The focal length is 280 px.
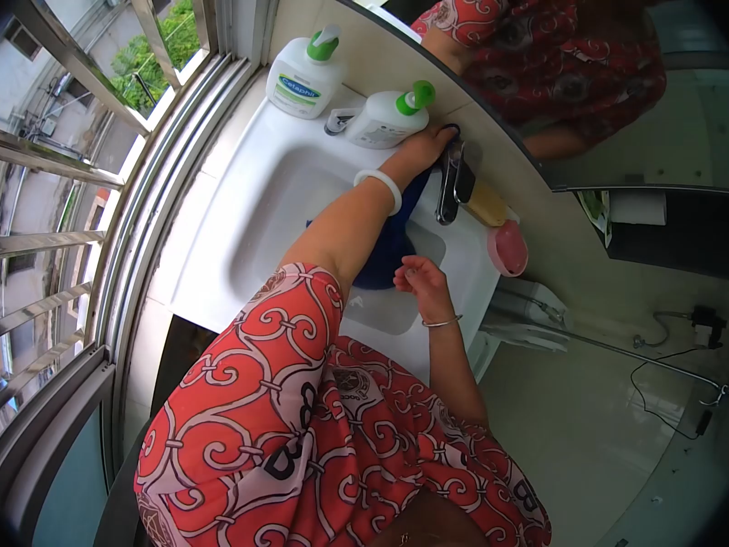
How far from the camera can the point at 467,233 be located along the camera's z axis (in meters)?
0.58

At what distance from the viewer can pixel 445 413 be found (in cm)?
28.8

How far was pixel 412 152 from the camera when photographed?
14.66 inches

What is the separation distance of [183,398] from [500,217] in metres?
0.60

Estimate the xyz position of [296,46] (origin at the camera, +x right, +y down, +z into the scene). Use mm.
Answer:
(-82, -279, 254)

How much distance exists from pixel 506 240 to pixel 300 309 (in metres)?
0.49

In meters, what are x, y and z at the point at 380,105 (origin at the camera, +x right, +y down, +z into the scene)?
(0.023, -0.225, 0.329)

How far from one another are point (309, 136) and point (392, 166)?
0.551 ft

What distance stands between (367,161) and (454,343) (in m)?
0.34

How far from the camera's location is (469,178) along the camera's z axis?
0.36 m

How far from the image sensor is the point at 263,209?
0.45 metres

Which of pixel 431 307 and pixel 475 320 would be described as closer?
pixel 431 307

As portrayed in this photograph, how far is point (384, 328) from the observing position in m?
0.61

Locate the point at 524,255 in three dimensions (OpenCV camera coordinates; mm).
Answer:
(379, -41, 587)

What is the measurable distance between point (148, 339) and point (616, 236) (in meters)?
0.84

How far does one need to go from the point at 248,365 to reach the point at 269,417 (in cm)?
3.8

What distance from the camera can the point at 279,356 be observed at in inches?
7.16

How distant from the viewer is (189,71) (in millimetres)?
334

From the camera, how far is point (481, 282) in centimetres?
59.1
